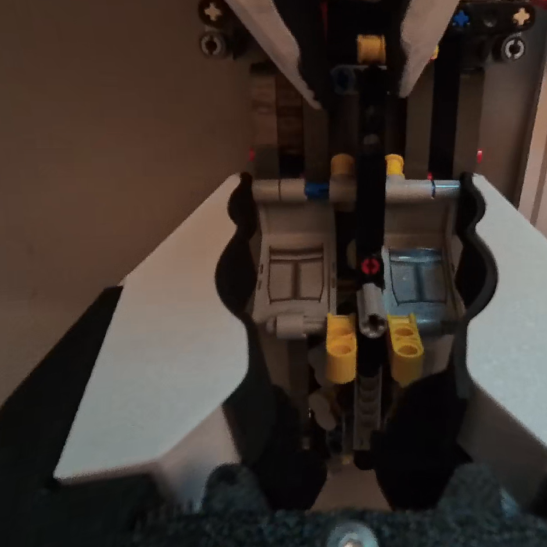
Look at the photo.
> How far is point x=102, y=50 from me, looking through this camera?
5.9 inches
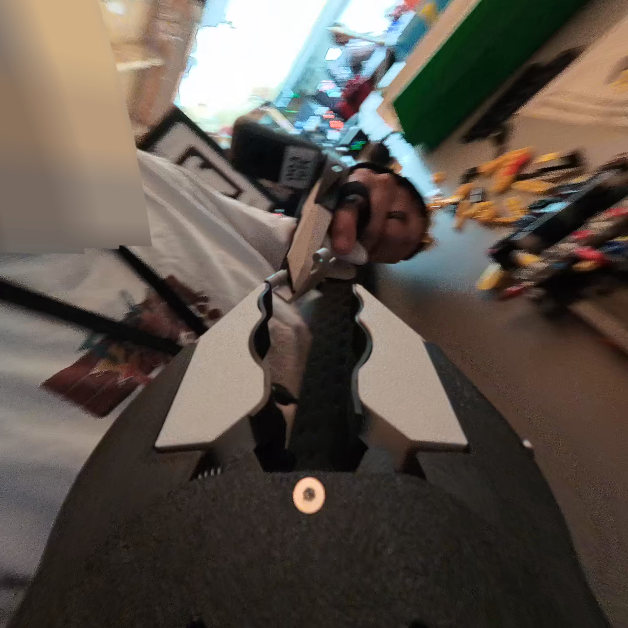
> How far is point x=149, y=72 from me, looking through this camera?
163.4 inches
